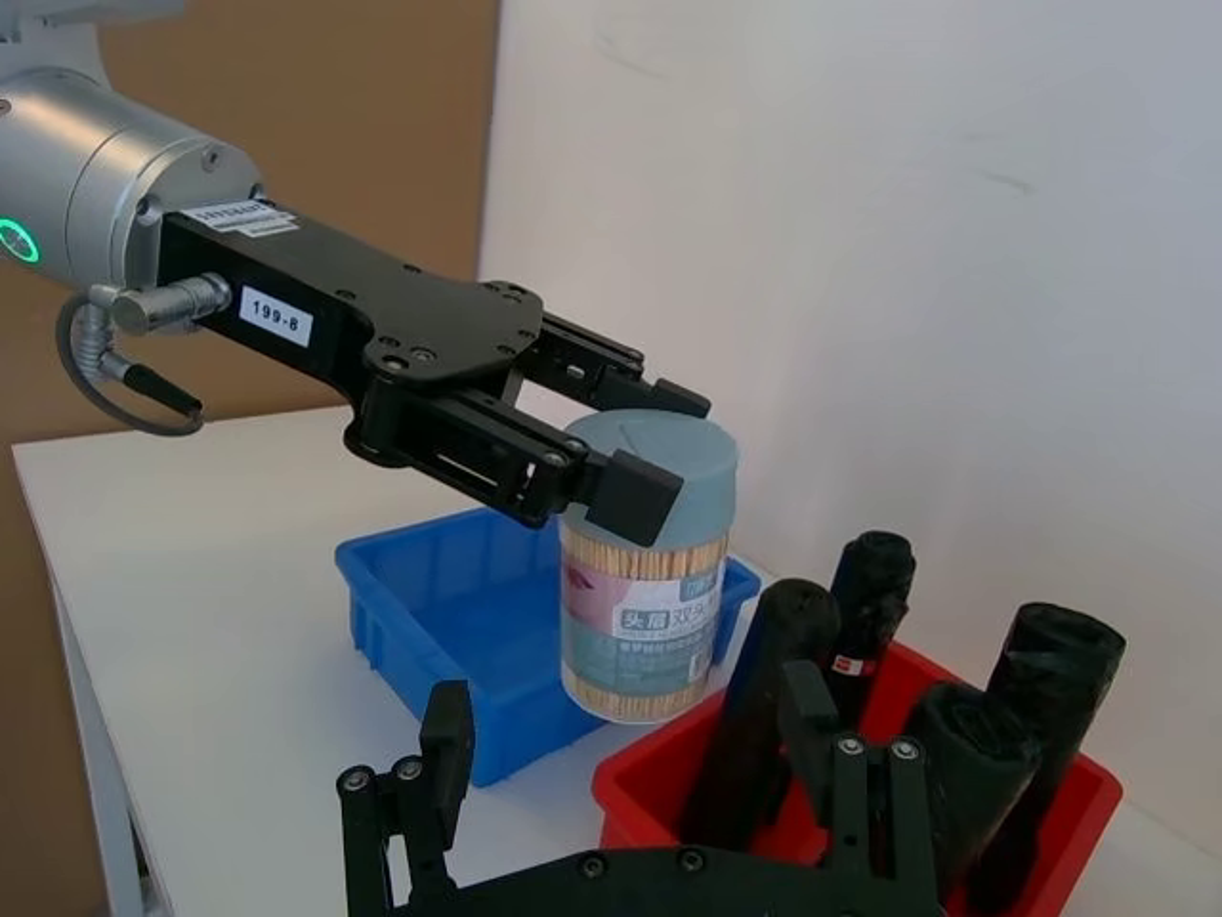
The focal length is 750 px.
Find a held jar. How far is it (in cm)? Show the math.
Pixel: (646, 575)
Opposite edges: (562, 560), (722, 574)
Size in pixels = √((722 − 562)² + (574 − 560)²) = 161 px
Physical size ≈ 4.3 cm
Depth = focal length × physical size / size in pixels = 750 × 4.3 / 161 = 20.0 cm
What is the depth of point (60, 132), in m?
0.188
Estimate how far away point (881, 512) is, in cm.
58.2
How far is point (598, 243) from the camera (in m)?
0.757
